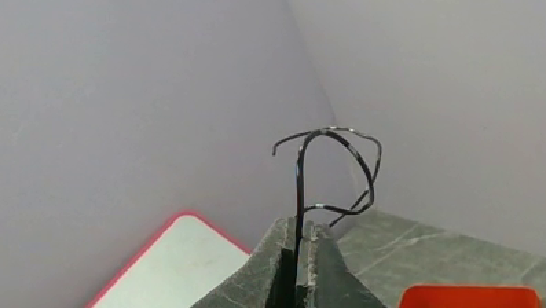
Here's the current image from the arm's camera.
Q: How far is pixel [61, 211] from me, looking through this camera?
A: 78.0 cm
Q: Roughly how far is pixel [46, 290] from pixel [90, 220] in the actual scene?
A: 10.2 cm
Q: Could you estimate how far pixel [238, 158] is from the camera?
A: 94.6 cm
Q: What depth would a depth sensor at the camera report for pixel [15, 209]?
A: 74.5 cm
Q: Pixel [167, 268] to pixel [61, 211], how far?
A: 15.8 cm
